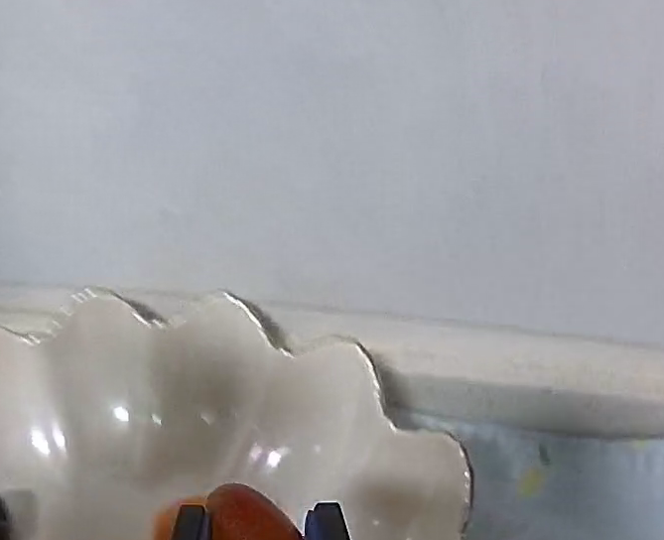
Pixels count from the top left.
How far is it from the spot at (396, 315) over to the spot at (235, 446) (inches)? Digits only. 3.7
Distance from the spot at (514, 198) to the spot at (220, 407) (inches)? Digits only. 6.1
How far is the spot at (38, 292) from where the picture was taken (inches)? Digits only. 11.7
How far does the spot at (605, 329) lie from the point of view of this shot (inches)? Digits only. 10.5
What is the depth value of the spot at (514, 198) (inches)? Digits only. 9.3
How far is it from the spot at (522, 336) over to the spot at (38, 292) (inches)? Digits only. 9.7
What's the depth to the spot at (522, 336) (inches)? Digits only. 10.8
